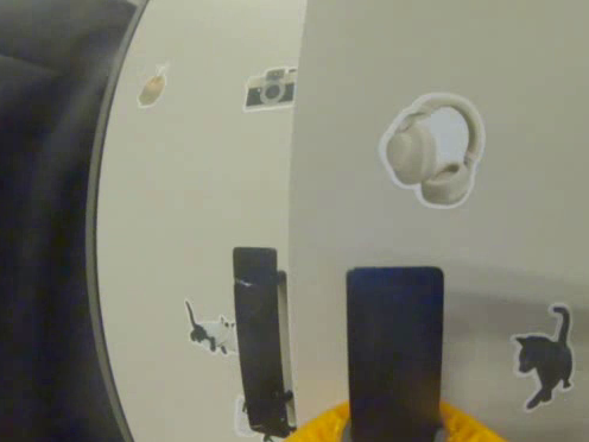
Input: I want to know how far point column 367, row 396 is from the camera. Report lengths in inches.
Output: I'd say 4.4 inches.
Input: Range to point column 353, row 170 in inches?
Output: Around 6.9 inches.
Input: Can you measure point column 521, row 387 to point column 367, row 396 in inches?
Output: 3.6 inches or so.
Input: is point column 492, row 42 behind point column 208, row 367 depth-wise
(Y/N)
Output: N
